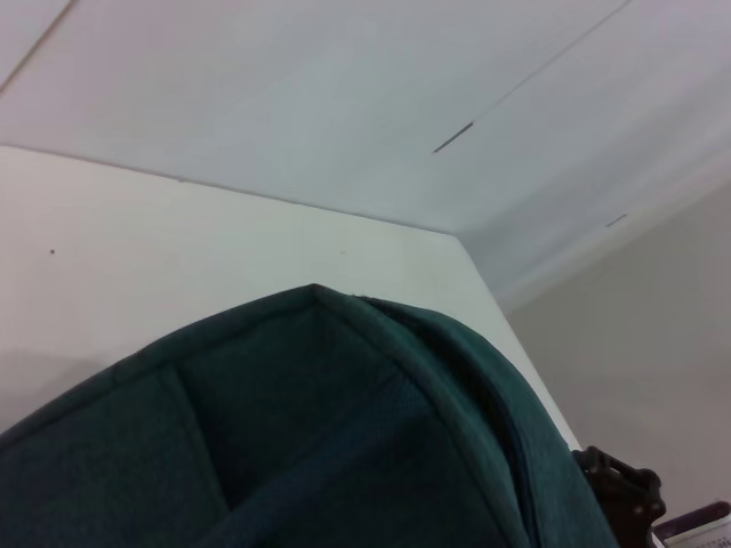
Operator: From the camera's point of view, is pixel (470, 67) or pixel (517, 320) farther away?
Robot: pixel (517, 320)
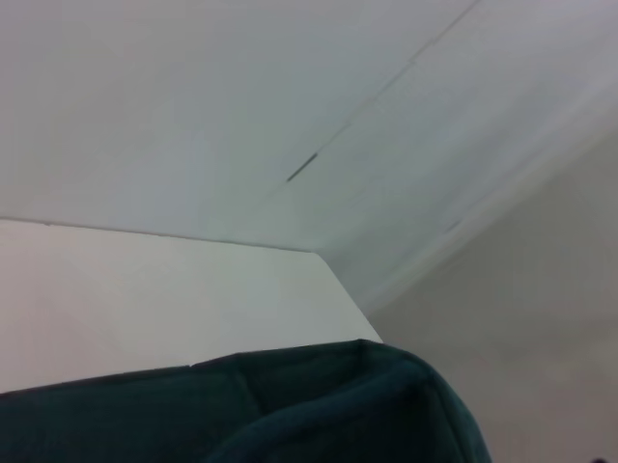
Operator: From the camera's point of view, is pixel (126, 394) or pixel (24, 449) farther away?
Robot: pixel (126, 394)
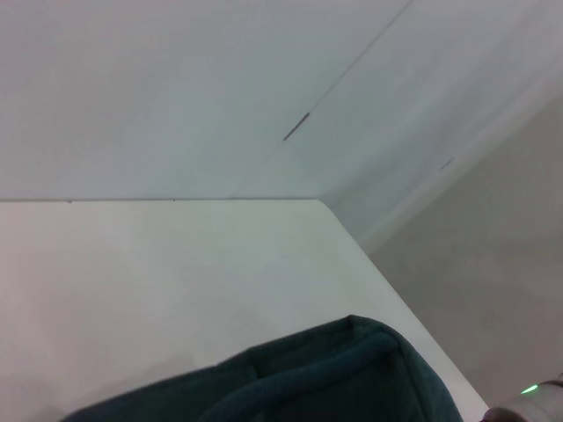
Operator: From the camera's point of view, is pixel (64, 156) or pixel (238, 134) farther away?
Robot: pixel (238, 134)
